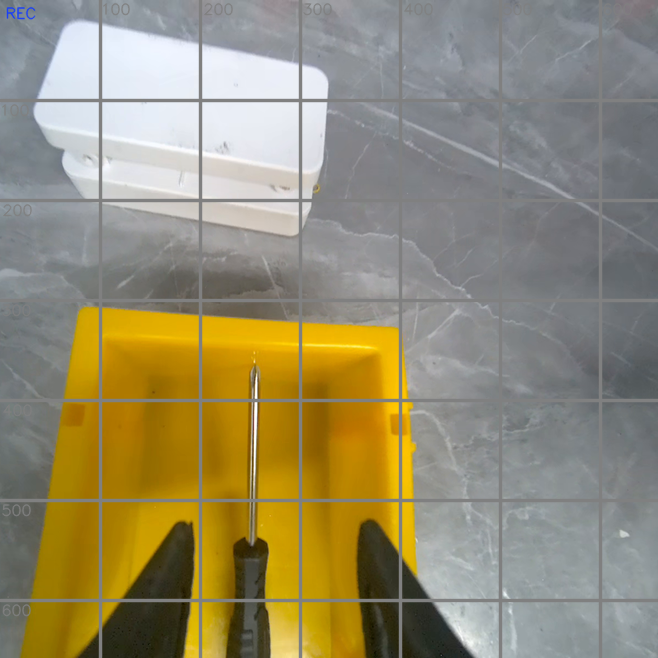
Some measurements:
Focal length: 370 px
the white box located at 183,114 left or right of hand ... Left.
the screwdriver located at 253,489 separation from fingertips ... 78 mm.
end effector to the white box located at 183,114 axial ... 150 mm.
